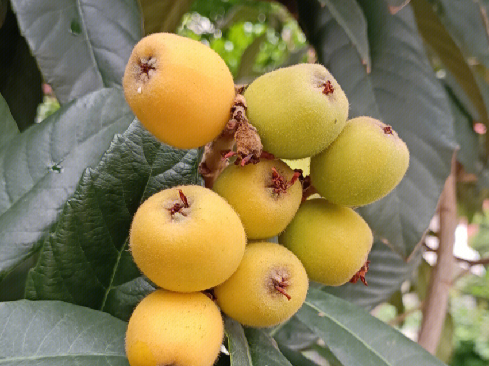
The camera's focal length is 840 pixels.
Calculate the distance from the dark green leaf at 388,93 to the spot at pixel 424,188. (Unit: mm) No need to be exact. 51 mm
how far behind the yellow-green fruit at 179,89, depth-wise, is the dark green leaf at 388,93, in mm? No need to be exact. 154 mm
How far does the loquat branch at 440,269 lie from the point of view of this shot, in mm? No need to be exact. 590 mm
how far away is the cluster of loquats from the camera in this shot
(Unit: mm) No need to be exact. 251 mm
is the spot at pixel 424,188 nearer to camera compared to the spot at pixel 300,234 nope
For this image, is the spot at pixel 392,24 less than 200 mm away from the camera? nope
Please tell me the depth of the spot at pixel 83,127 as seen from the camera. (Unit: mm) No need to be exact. 302 mm
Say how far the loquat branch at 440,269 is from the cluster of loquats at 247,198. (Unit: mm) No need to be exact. 365 mm
